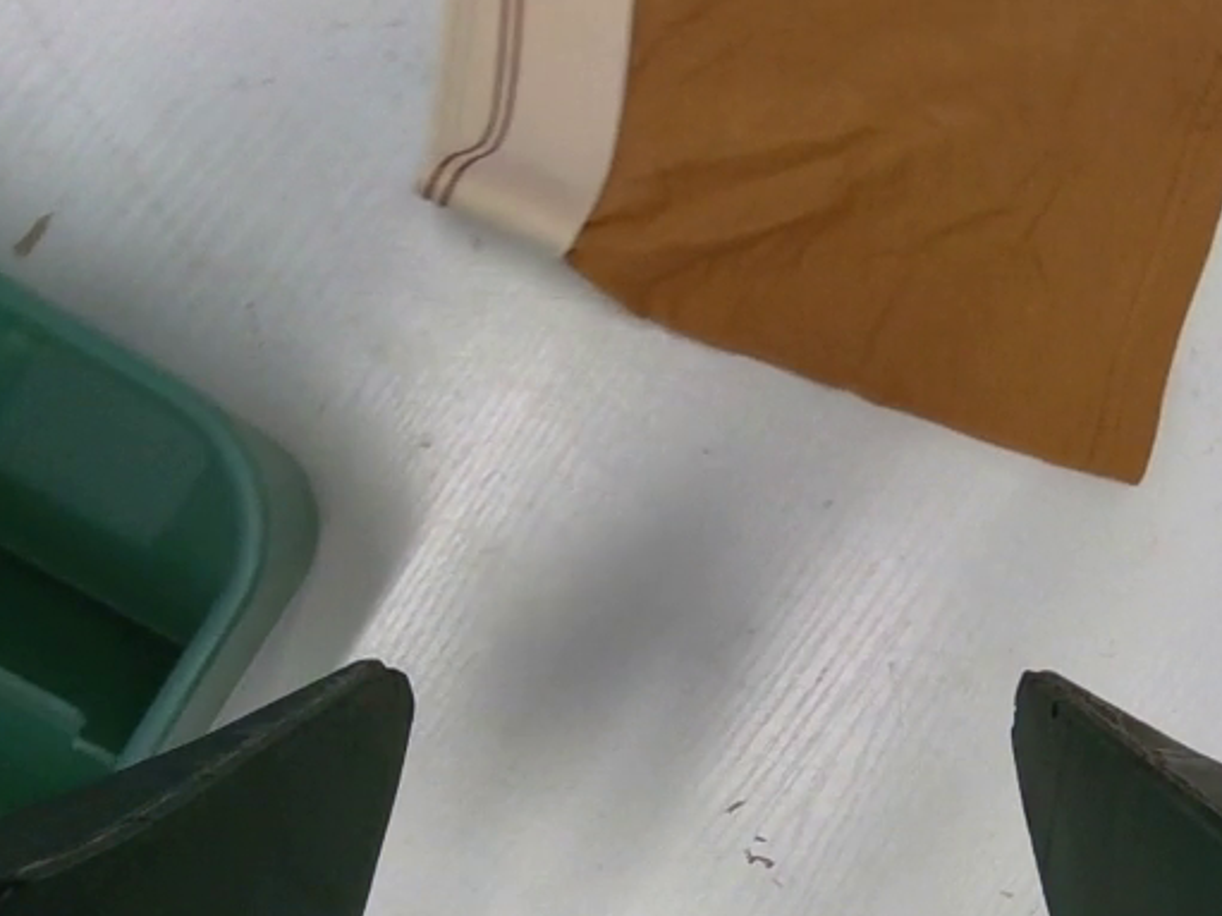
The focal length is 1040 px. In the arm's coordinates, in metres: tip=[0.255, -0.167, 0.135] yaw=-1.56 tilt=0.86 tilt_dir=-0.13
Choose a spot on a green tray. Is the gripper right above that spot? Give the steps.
Green tray: at (25, 536)
Where the gripper would land: (649, 619)
Gap right in the picture ≈ -0.152 m
Gap up in the picture ≈ 0.022 m
Picture right, in the arm's axes = (cos(yaw), sin(yaw)) = (cos(-1.56), sin(-1.56)) = (0.011, -1.000)
Picture up, in the arm's axes = (-sin(yaw), cos(yaw)) = (1.000, 0.011)
Move = gap right × picture right + gap up × picture up = -0.152 × (0.011, -1.000) + 0.022 × (1.000, 0.011) = (0.020, 0.152) m
Target = tip + move = (0.255, -0.167) + (0.020, 0.152) = (0.275, -0.015) m
Length of the move = √(0.020² + 0.152²) = 0.153 m
Lined up (within 0.02 m)? 0.153 ≥ 0.02, so no
